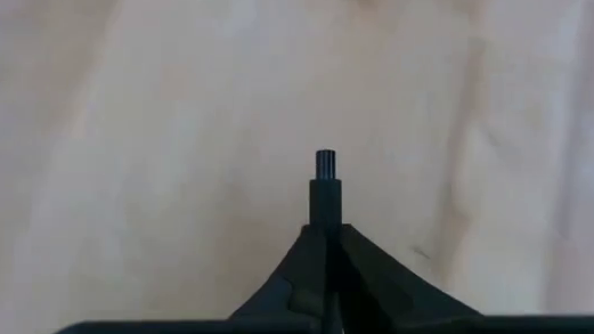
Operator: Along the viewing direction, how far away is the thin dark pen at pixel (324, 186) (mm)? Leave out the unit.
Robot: 108
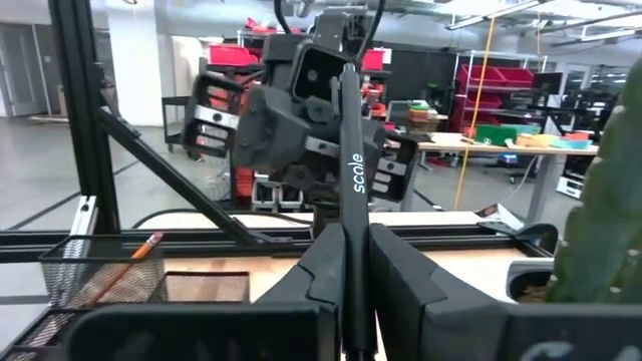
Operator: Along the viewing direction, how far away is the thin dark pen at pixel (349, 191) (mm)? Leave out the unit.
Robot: 111
